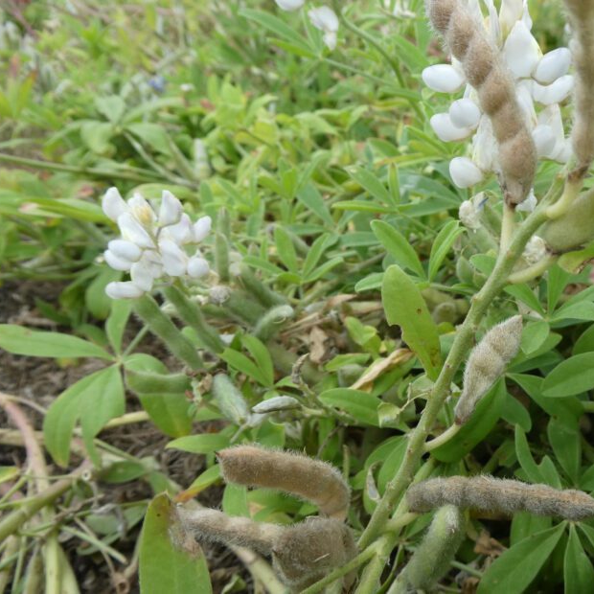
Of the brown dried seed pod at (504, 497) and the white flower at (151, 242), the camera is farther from the white flower.
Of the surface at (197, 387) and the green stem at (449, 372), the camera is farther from the surface at (197, 387).
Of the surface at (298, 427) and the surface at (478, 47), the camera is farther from the surface at (298, 427).
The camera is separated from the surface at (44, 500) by 457 millimetres.
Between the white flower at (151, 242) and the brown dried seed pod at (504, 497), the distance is 193 millimetres.
